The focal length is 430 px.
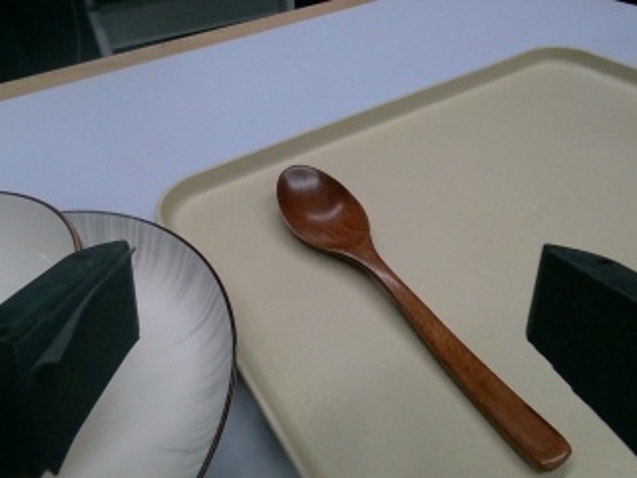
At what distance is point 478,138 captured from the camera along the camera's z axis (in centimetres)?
34.9

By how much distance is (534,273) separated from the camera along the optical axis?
249mm

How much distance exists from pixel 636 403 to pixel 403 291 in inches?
6.10

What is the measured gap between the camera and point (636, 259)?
258mm

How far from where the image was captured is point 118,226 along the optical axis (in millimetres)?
220

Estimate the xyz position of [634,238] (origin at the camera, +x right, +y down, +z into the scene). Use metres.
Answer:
(0.190, -0.001, 0.271)

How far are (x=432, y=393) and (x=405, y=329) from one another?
0.034 meters

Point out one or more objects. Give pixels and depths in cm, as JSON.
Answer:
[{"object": "spoon", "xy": [385, 277], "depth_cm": 23.2}]

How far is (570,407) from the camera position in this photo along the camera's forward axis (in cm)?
19.5

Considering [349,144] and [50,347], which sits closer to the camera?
[50,347]

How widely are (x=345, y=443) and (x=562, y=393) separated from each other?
3.96 inches

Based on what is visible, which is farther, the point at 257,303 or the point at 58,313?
the point at 257,303

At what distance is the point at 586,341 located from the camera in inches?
3.11

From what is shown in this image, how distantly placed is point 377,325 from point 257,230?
9.7cm

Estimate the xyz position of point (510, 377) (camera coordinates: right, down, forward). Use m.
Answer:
(0.088, 0.064, 0.204)

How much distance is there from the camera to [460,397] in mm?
197

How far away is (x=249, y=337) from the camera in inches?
8.46
